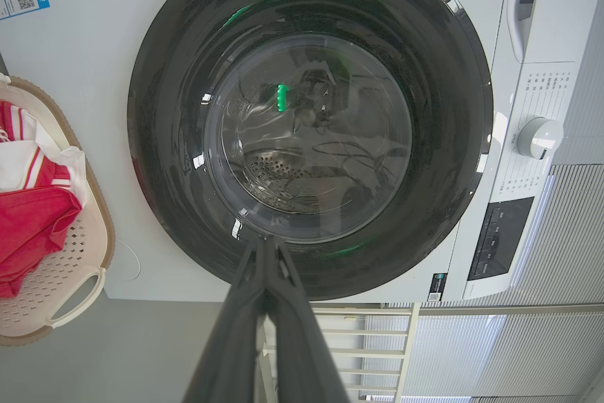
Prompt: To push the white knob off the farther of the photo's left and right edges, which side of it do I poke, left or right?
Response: right

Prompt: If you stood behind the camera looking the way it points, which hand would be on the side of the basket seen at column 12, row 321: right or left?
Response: left

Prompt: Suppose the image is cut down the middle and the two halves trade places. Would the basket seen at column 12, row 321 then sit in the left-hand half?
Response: no

